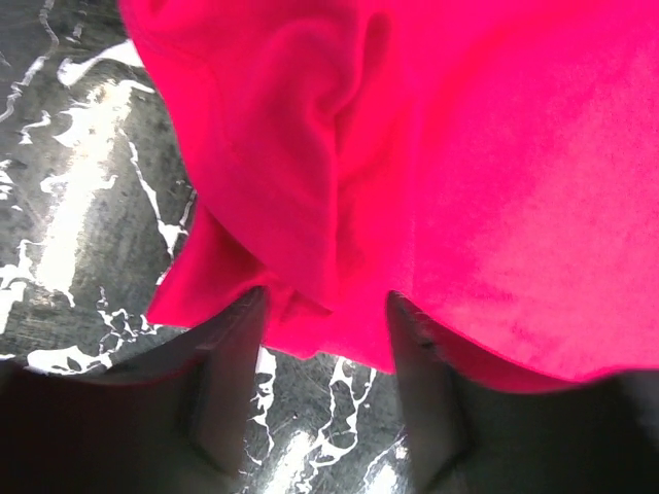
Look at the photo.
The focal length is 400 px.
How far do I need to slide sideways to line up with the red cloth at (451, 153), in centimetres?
right: 5.5 centimetres
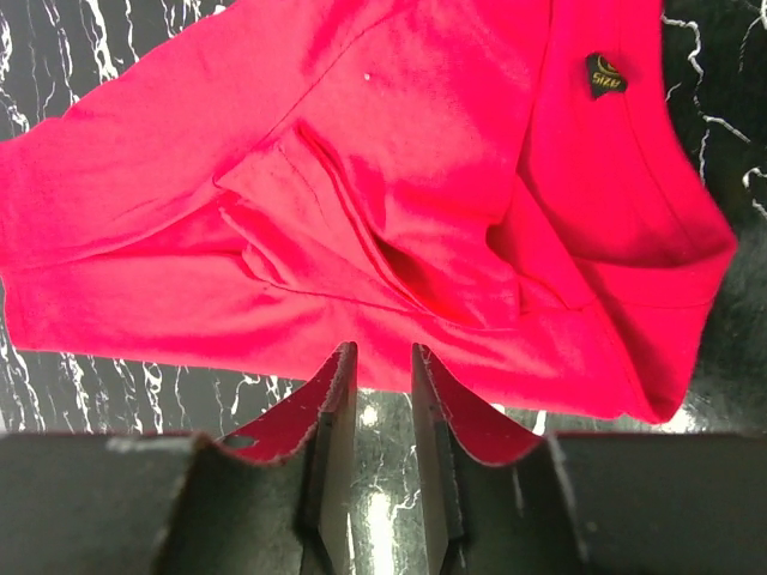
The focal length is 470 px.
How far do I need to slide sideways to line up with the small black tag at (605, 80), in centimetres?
right: 8.4 centimetres
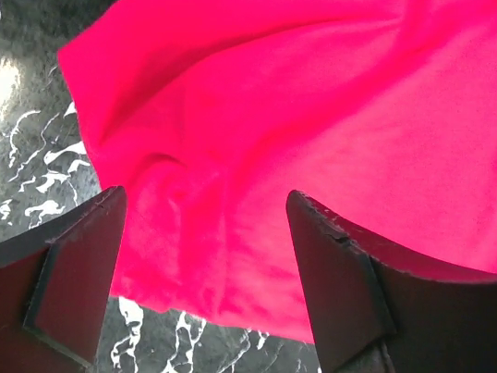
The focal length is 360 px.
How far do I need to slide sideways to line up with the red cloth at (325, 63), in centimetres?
right: 8.9 centimetres
